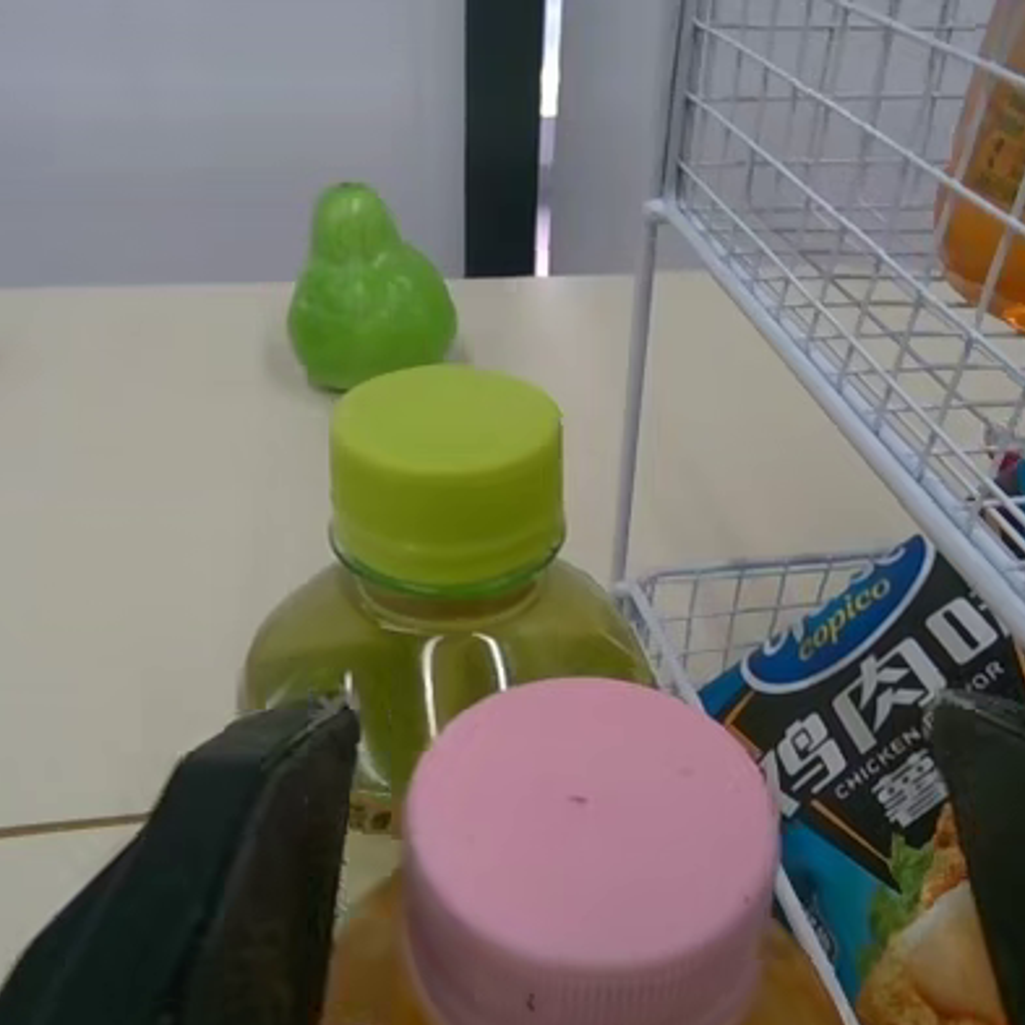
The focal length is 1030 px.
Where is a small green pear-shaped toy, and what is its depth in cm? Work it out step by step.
Position in the image: (369, 314)
Edges: (292, 301), (430, 260)
Span in the image = √((430 − 292)² + (301 − 260)²) = 144 px
Real span ≈ 6.2 cm
Depth = focal length × real span / span in the image = 1030 × 6.2 / 144 = 44.3 cm
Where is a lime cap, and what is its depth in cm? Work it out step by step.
Position in the image: (444, 449)
Edges: (332, 477), (562, 477)
Span in the image = 562 − 332 = 230 px
Real span ≈ 2.9 cm
Depth = focal length × real span / span in the image = 1030 × 2.9 / 230 = 13.0 cm
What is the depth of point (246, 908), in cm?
7.2
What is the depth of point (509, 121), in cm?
64.7
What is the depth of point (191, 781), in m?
0.081
